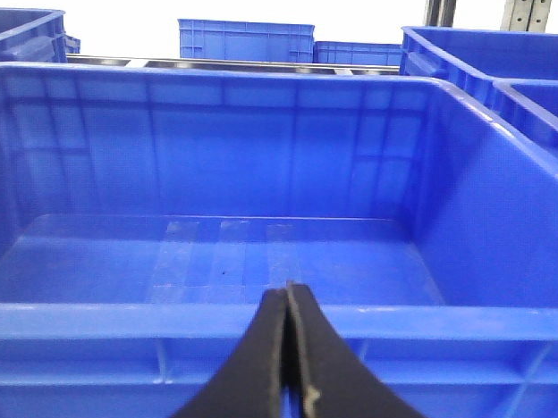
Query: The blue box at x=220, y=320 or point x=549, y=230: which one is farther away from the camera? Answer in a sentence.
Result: Point x=549, y=230 is further away.
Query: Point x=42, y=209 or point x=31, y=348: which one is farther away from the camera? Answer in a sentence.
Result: Point x=42, y=209 is further away.
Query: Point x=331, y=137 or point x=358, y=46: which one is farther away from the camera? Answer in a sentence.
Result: Point x=358, y=46 is further away.
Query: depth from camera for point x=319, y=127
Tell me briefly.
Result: 41.7 cm from the camera.
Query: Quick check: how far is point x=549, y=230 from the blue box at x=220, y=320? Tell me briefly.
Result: 20.0 cm
